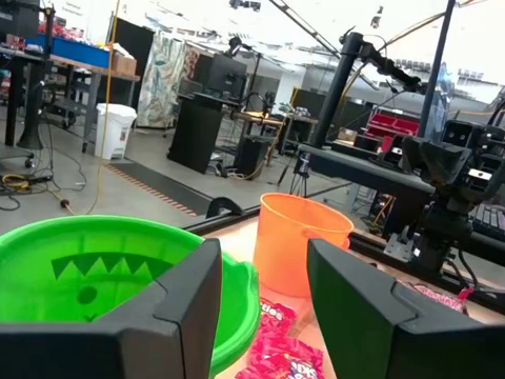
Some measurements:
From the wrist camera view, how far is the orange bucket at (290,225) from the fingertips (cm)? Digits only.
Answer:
35.1
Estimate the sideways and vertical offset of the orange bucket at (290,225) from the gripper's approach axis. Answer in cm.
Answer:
right 6.4, down 14.1
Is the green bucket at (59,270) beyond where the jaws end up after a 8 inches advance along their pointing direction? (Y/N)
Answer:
N
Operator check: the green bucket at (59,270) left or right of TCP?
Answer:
left
